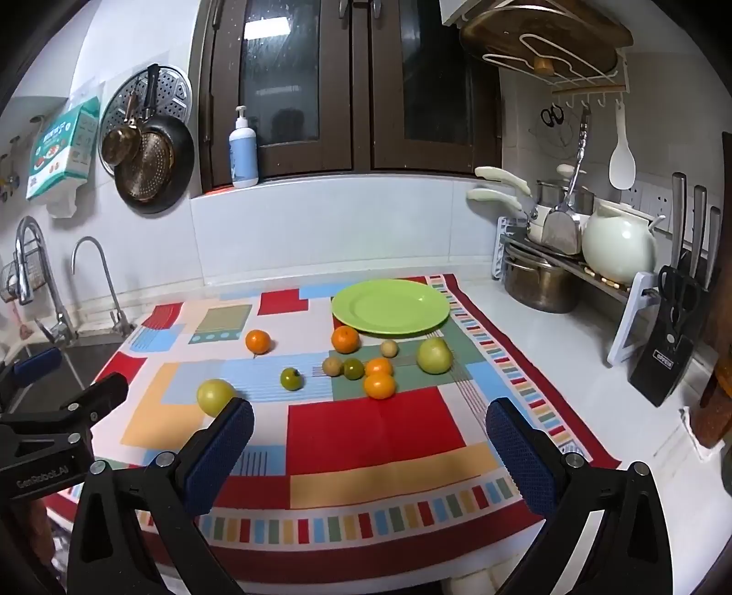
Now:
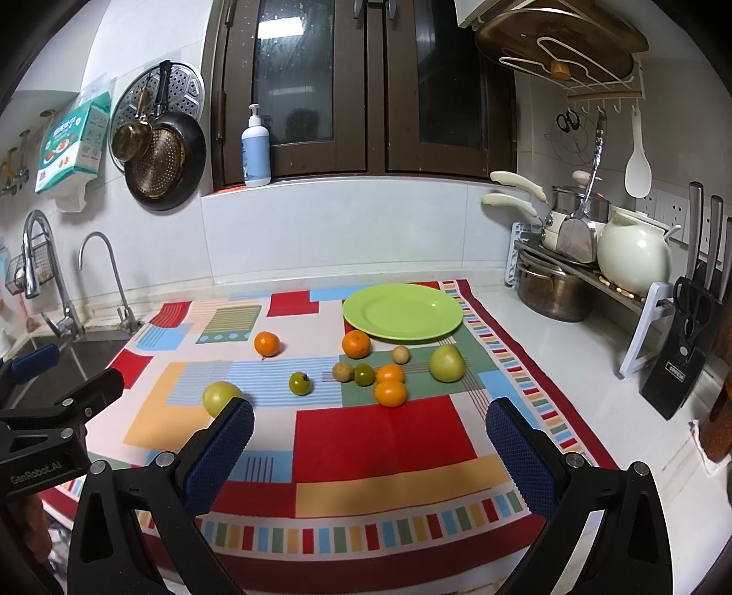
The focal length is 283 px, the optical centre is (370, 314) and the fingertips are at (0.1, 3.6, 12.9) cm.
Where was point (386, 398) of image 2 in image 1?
[375, 391]
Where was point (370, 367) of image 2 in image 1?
[359, 361]
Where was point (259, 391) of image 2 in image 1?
[252, 388]
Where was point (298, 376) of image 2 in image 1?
[289, 372]
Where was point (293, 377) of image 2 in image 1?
[284, 373]
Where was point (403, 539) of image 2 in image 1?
[396, 527]
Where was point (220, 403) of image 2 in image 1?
[215, 401]
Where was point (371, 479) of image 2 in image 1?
[363, 469]
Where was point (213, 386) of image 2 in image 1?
[207, 384]
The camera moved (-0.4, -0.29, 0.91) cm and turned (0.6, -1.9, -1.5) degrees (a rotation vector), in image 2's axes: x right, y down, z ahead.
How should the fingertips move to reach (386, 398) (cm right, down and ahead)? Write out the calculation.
In image 1: (375, 391)
Lens distortion: small
Corrected for the turn = (375, 391) rotated by (-0.6, 1.9, 1.5) degrees = (382, 395)
Disparity in x = 382 - 386 = -4 px, too small to triangulate
Estimated depth ≈ 31.3 cm
Right of the camera ≈ 1.9 cm
Down from the camera ≈ 9.6 cm
Offset = (right, down, depth) - fingertips = (1.9, 9.6, 31.3) - (0.1, 3.6, 12.9) = (1.8, 6.0, 18.4) cm
If I closed now, would that point be between the fingertips? no
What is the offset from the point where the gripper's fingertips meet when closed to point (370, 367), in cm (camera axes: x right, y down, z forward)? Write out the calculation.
In image 1: (359, 361)
Lens distortion: small
Corrected for the turn = (359, 361) rotated by (-0.6, 1.9, 1.5) degrees = (367, 364)
Disparity in x = 367 - 370 = -3 px, too small to triangulate
Estimated depth ≈ 35.6 cm
Right of the camera = (x - centre x) · depth / focal length = (370 - 370) · 35.6 / 283 = 0.0 cm
Down from the camera = (y - centre y) · depth / focal length = (367 - 314) · 35.6 / 283 = 6.7 cm
Offset = (right, down, depth) - fingertips = (0.0, 6.7, 35.6) - (0.1, 3.6, 12.9) = (-0.1, 3.1, 22.7) cm
If I closed now, would that point be between the fingertips? no
